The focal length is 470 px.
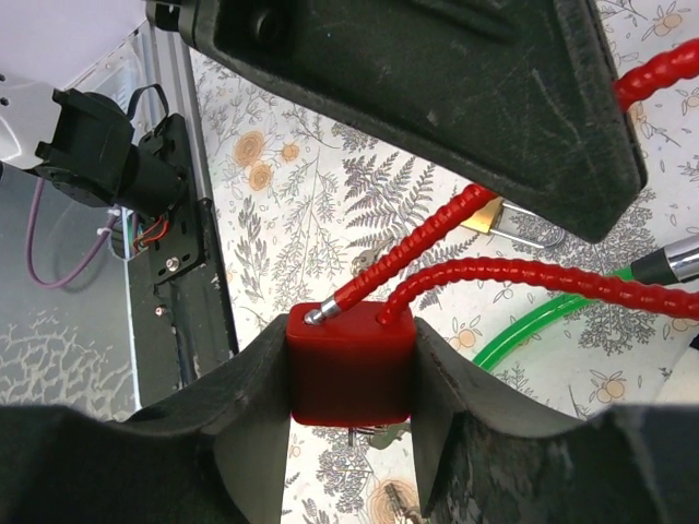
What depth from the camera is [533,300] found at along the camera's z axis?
314mm

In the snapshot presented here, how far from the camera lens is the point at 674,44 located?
12.29 inches

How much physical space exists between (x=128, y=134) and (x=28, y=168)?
0.282 ft

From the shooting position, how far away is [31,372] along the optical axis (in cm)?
56.7

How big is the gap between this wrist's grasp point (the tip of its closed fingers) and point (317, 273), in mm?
258

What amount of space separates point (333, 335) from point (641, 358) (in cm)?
23.8

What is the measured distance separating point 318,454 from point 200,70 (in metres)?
0.46

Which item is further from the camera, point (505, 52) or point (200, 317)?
point (200, 317)

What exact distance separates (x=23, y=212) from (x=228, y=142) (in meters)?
0.39

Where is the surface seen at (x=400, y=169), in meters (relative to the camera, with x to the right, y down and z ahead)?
(0.042, -0.076, 0.391)

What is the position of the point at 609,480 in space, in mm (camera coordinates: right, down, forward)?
(20, 17, 36)

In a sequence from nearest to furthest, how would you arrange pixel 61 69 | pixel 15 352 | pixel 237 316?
1. pixel 237 316
2. pixel 15 352
3. pixel 61 69

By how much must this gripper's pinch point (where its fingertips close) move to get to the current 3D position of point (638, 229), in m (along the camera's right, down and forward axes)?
(0.181, -0.040, 0.145)

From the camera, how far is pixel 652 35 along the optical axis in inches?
12.62

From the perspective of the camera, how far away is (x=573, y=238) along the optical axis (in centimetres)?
31.1

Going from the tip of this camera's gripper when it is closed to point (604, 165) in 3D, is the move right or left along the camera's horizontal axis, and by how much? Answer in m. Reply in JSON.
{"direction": "right", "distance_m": 0.040}

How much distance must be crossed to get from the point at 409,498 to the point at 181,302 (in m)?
0.29

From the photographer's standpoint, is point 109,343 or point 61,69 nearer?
point 109,343

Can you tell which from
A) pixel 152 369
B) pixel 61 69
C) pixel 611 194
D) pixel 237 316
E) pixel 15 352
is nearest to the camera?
pixel 611 194

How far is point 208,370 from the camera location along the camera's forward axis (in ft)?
1.43

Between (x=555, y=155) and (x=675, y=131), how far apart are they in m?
0.29

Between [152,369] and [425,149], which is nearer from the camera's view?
[425,149]

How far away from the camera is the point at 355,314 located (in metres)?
0.13

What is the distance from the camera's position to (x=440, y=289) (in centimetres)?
34.8

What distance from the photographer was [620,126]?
7.4cm

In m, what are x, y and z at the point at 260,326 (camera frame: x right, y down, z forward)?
(-0.079, 0.058, 0.420)

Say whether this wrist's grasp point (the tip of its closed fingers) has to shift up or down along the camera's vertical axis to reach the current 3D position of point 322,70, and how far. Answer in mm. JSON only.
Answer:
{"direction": "up", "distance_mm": 58}
